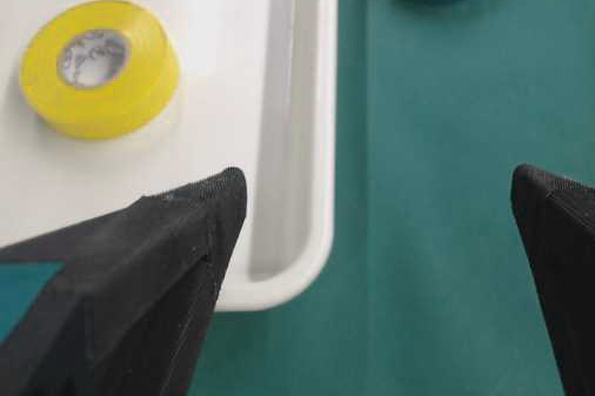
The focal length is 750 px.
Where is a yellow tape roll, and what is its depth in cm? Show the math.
Position in the image: (100, 66)
Edges: (34, 108), (165, 33)
Apparent size = √((165 - 34)² + (108 - 33)²) = 151 px
Real size ≈ 7.2 cm
Depth = focal length × real size / apparent size = 750 × 7.2 / 151 = 35.8 cm
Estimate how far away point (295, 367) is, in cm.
31.8
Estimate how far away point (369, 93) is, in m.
0.383
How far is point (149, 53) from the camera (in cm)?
37.1
